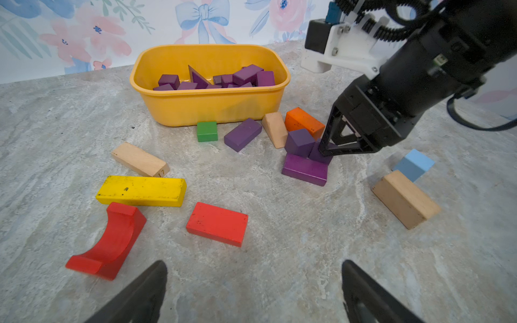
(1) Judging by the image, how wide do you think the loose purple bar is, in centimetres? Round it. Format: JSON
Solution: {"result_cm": 3}
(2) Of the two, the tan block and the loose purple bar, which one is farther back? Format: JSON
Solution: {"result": "loose purple bar"}
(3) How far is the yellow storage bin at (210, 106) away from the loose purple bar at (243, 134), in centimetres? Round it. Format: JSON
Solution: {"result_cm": 6}
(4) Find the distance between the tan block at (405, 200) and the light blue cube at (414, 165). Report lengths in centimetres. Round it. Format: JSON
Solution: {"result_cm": 7}
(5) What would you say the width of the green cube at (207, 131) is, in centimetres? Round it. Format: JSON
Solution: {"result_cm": 3}
